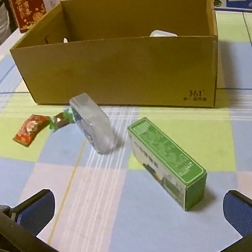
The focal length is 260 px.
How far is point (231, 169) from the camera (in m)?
0.33
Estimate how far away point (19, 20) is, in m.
0.72
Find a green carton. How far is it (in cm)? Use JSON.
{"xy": [167, 162], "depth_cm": 28.4}
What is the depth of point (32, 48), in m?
0.38
